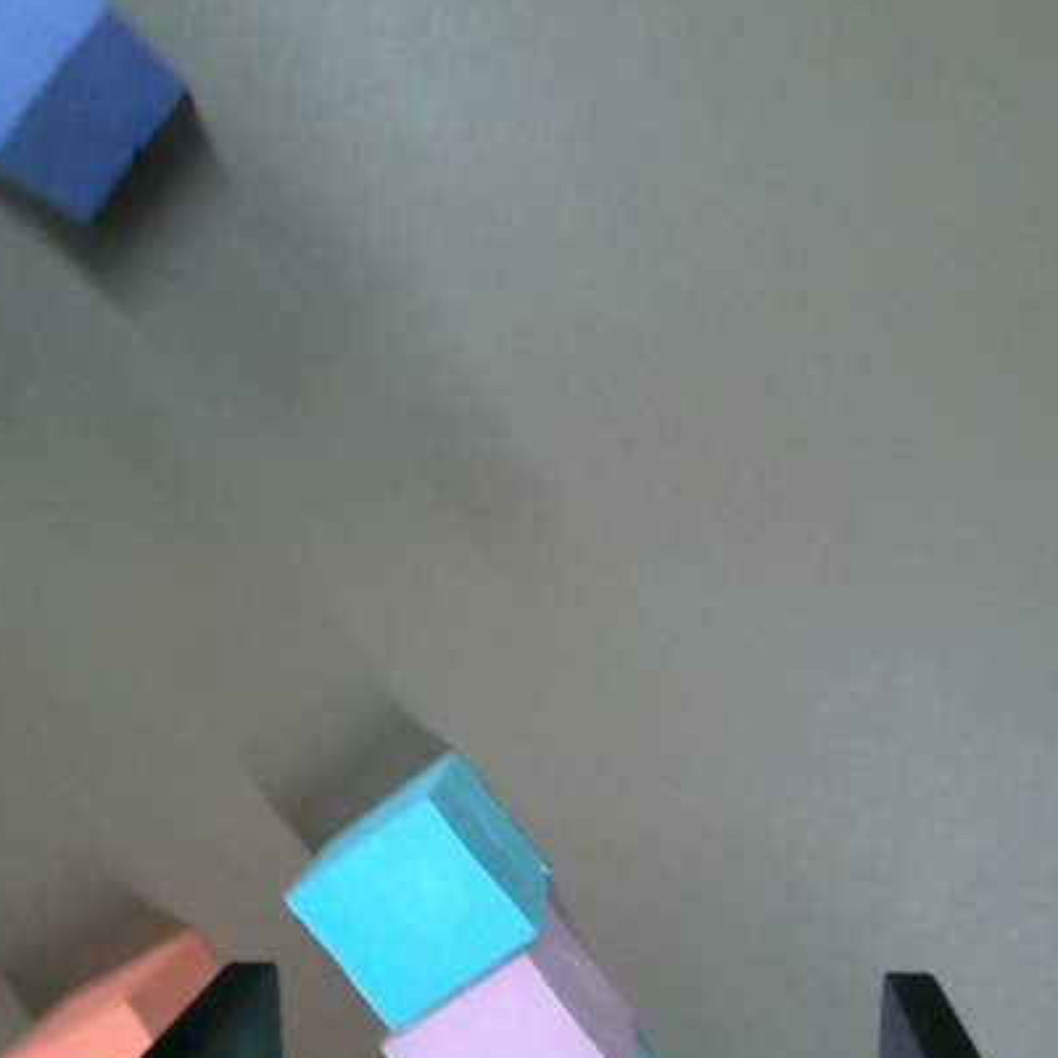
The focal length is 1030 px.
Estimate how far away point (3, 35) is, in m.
0.293
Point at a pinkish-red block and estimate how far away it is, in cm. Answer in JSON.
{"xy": [91, 1038], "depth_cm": 33.3}
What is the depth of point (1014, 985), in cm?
40.2
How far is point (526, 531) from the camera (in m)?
0.374
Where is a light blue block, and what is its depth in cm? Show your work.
Location: (423, 893)
Edges: (338, 964), (514, 826)
Size in pixels = √((514 − 338)² + (964 − 826)²) = 224 px
Physical size ≈ 7.7 cm
Depth = focal length × physical size / size in pixels = 1030 × 7.7 / 224 = 35.4 cm
